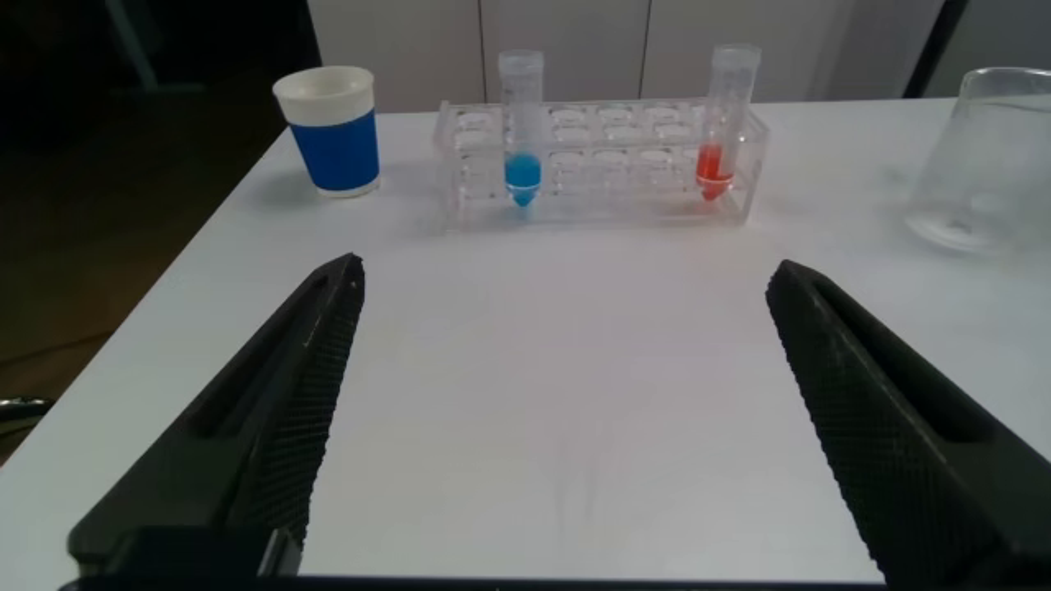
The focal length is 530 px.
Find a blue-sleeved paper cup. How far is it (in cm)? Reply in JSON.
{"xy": [325, 100], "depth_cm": 39.8}
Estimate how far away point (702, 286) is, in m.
0.357
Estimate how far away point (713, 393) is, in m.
0.288
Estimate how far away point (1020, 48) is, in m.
1.409
